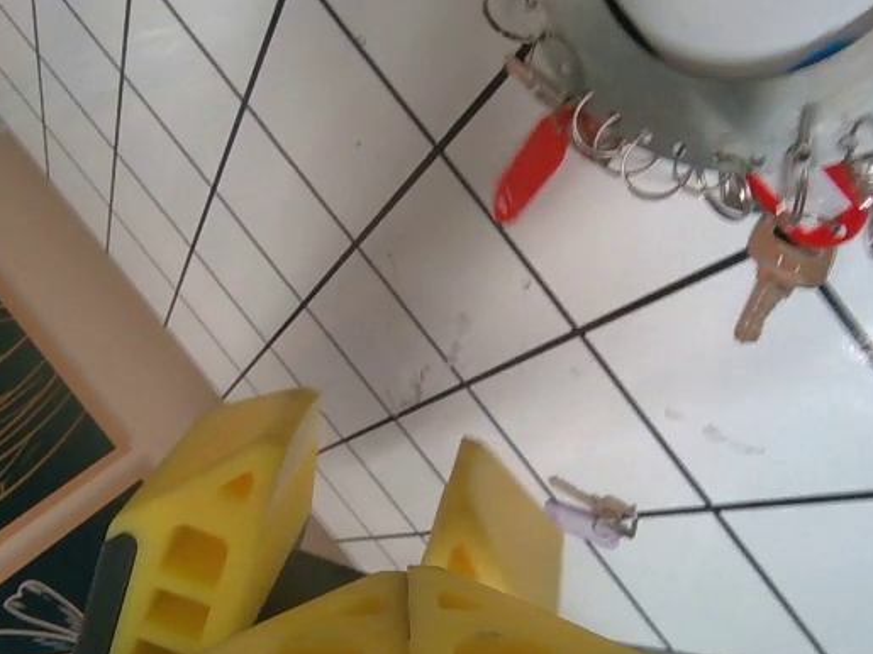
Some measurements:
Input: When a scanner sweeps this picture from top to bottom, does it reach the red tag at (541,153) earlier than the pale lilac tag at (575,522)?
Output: yes
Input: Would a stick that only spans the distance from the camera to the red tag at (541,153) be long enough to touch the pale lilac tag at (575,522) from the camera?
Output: no
